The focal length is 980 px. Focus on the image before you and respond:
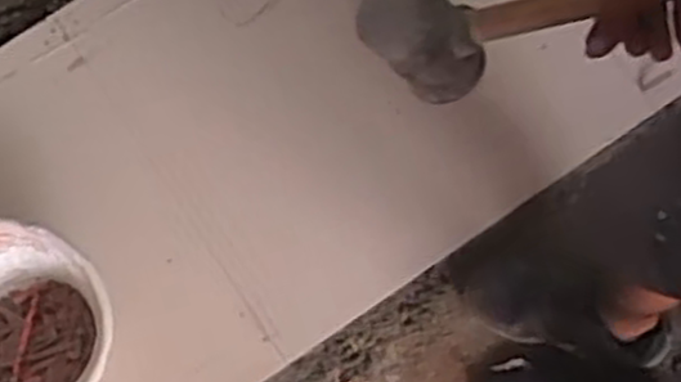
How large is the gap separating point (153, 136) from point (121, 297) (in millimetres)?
222

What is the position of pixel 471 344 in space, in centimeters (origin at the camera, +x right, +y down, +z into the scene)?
(17.1, 20.0, 127.9)

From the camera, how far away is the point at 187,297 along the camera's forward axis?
1259 mm

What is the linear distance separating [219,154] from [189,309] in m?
0.212

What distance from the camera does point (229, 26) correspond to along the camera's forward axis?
1355 mm

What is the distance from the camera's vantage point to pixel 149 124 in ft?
4.320

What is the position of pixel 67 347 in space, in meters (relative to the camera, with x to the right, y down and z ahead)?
(-0.347, 0.200, 1.225)

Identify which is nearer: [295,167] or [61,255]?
[61,255]

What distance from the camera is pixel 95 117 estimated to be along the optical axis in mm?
1315

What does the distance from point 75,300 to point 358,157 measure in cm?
41.7

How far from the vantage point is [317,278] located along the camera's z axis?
1.272 m

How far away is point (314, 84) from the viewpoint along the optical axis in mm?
1341

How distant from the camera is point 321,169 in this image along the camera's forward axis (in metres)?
1.316

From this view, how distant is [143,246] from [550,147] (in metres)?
0.555

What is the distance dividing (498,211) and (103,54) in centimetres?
57.5

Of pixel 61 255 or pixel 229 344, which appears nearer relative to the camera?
pixel 61 255

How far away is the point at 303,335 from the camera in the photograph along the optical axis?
49.24 inches

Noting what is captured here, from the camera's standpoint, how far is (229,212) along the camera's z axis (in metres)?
1.295

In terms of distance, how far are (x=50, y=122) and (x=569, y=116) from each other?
697mm

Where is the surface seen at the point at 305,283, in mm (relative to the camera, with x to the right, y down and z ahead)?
(-45, 121, 1270)
